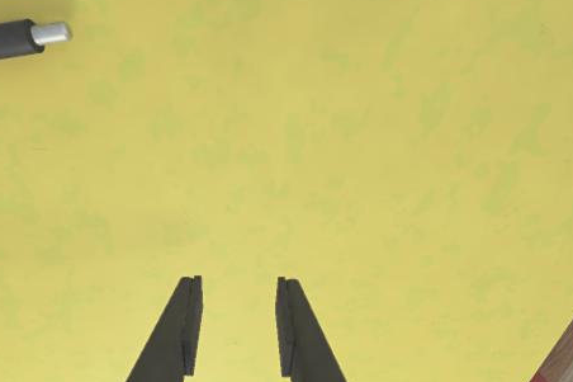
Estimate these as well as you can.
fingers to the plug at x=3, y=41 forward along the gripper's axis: 2.9 centimeters
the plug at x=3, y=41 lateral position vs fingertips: left: 7.0 centimeters
